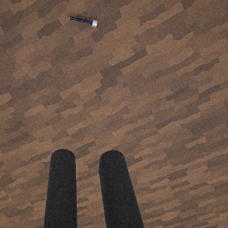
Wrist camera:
camera distance: the bolt seen at x=84, y=21 less than point x=202, y=166? Yes
Which of point x=35, y=43 or point x=210, y=78 is the shorter distance from the camera? Point x=35, y=43
Give the depth of point x=153, y=70 relative to the camera. (Unit: meters) 0.348 metres
Depth of point x=157, y=139 from the viewer? (Unit: meters) 0.404 metres
Looking at this photo, what's the depth of point x=163, y=130? (Unit: meters) 0.396 metres
